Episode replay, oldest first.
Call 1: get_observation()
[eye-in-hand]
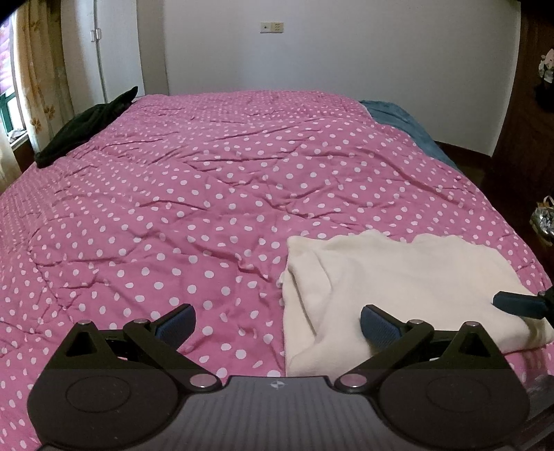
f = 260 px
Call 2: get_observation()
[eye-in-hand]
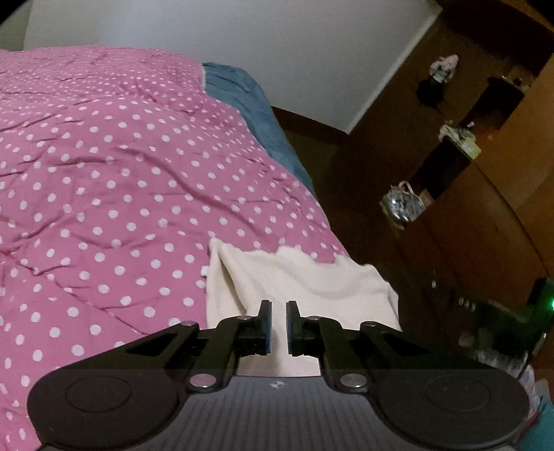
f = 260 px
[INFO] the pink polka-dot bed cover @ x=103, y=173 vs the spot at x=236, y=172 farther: the spot at x=236, y=172
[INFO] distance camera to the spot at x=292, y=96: 81.5 inches
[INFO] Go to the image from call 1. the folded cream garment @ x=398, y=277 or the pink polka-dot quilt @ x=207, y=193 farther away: the pink polka-dot quilt
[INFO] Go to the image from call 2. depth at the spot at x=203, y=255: 10.3 inches
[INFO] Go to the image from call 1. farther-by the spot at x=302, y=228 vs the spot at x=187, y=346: 3.9 inches
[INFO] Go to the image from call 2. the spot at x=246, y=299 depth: 9.3 inches
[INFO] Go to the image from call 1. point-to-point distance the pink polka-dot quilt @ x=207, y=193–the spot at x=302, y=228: 5.4 inches
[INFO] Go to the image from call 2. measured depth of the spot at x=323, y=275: 11.8 inches
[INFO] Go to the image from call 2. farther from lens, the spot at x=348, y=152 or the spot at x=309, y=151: the spot at x=348, y=152
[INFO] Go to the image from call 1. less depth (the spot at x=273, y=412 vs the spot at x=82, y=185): the spot at x=273, y=412
